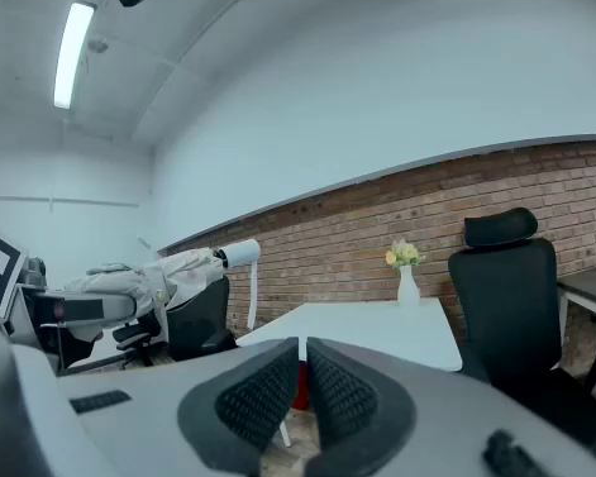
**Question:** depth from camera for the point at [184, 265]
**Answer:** about 215 mm

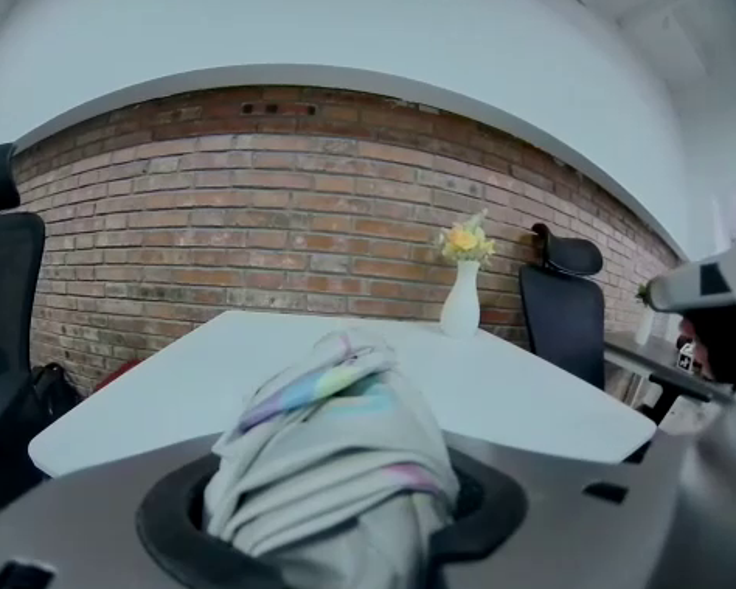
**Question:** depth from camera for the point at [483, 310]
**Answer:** about 813 mm

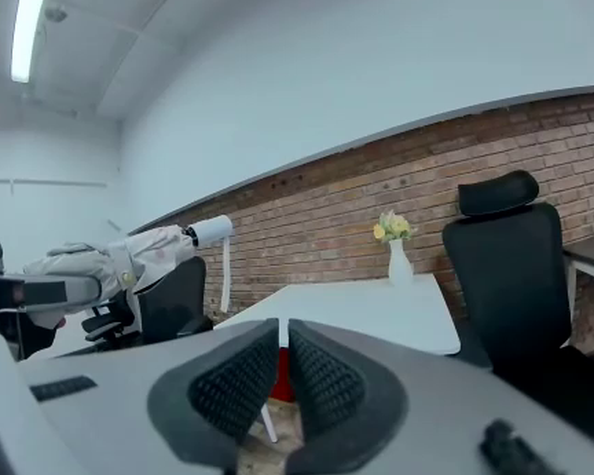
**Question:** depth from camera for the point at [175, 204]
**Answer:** about 1628 mm

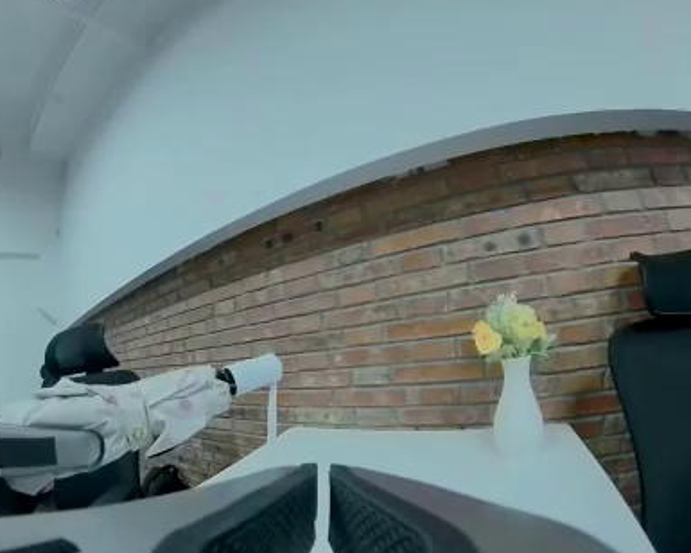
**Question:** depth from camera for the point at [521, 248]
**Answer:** about 621 mm

